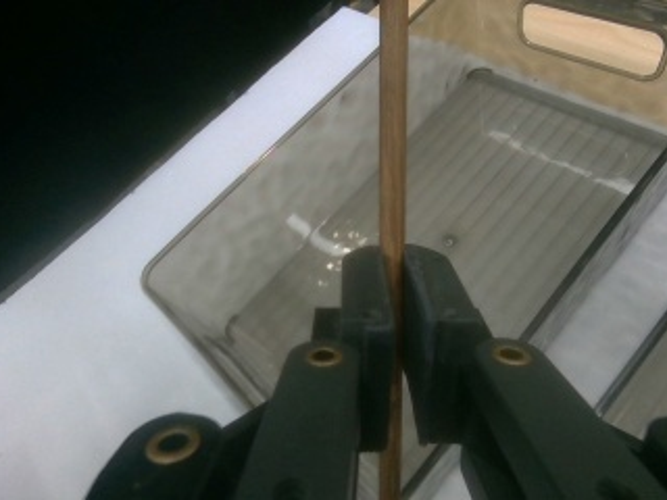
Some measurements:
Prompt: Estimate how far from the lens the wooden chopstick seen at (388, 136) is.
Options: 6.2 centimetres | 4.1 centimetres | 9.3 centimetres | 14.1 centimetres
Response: 9.3 centimetres

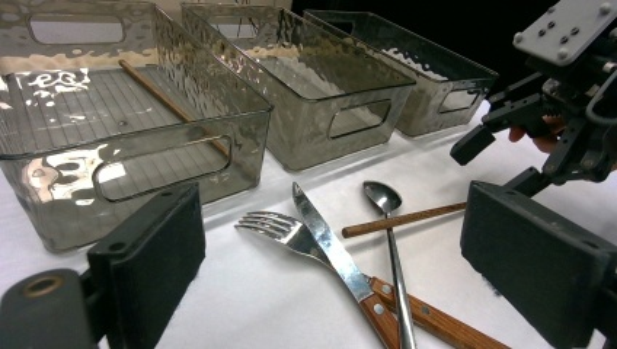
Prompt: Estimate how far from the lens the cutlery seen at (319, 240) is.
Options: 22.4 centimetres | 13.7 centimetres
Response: 22.4 centimetres

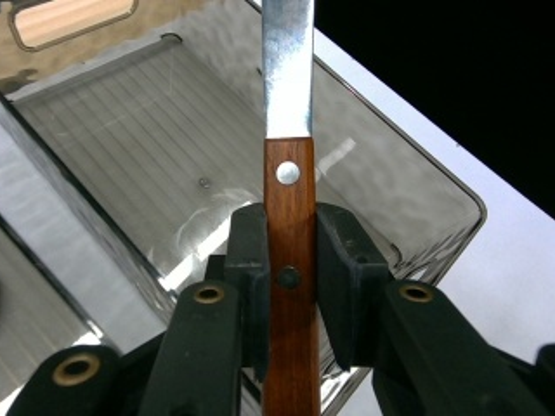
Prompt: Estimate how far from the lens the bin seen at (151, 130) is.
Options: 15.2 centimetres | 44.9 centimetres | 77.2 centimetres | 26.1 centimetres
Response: 26.1 centimetres

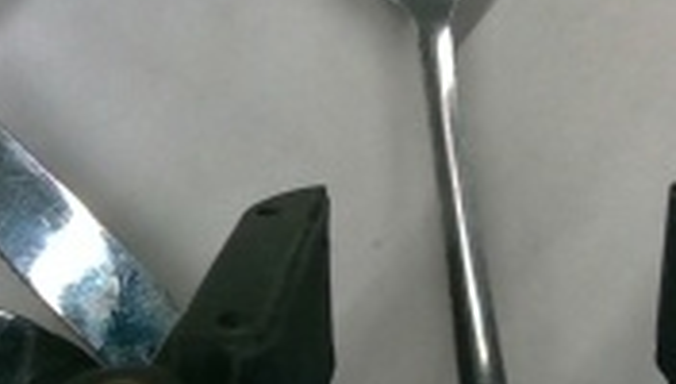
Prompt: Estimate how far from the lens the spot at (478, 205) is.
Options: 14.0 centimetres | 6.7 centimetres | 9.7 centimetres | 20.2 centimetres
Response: 14.0 centimetres

